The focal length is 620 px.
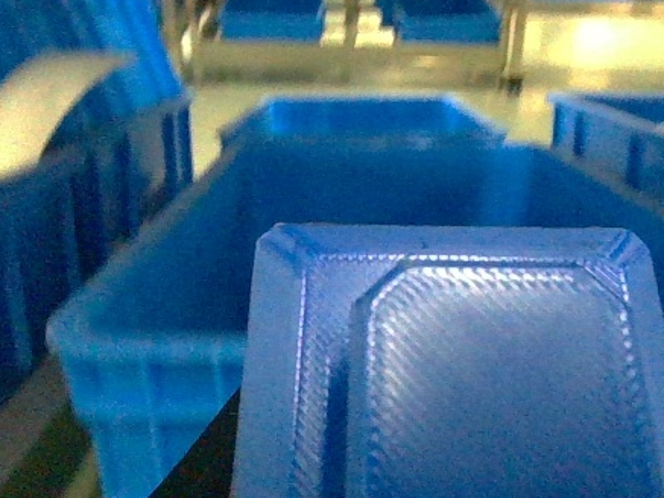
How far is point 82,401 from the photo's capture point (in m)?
0.234

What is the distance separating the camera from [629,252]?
0.064 meters

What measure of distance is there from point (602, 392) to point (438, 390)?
1.7 cm

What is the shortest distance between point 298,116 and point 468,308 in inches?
39.84

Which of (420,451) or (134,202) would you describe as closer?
(420,451)

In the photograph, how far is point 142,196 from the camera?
822 mm

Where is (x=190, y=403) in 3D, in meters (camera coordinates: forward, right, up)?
(0.230, -0.051, -0.057)

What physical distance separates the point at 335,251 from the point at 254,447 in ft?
0.070

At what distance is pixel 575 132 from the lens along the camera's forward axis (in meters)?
0.904

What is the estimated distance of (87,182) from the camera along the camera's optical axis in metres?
0.644

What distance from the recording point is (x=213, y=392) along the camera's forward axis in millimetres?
227

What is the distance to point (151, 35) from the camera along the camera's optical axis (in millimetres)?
934

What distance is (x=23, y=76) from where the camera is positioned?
592 millimetres

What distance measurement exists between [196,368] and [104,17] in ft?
2.285

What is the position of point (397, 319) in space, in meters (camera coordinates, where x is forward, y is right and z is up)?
(0.060, 0.007, -0.007)

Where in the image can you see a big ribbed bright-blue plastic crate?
(382,187)

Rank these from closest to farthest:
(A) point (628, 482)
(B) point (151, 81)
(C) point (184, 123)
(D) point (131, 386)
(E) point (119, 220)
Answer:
1. (A) point (628, 482)
2. (D) point (131, 386)
3. (E) point (119, 220)
4. (B) point (151, 81)
5. (C) point (184, 123)

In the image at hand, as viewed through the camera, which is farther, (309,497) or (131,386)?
(131,386)
